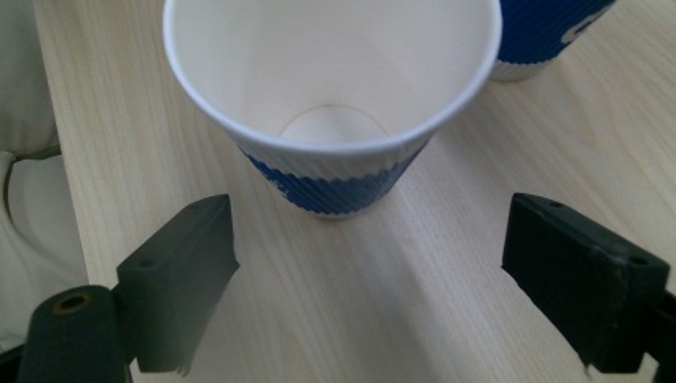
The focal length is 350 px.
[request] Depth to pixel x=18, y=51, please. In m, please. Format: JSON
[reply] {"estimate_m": 0.301}
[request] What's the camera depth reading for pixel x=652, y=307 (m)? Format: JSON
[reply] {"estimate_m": 0.061}
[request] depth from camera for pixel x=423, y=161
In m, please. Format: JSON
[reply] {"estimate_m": 0.167}
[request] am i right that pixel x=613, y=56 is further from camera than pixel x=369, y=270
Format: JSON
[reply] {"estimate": true}
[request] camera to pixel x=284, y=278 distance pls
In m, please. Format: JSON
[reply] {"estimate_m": 0.149}
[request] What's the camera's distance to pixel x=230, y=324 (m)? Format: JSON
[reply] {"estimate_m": 0.142}
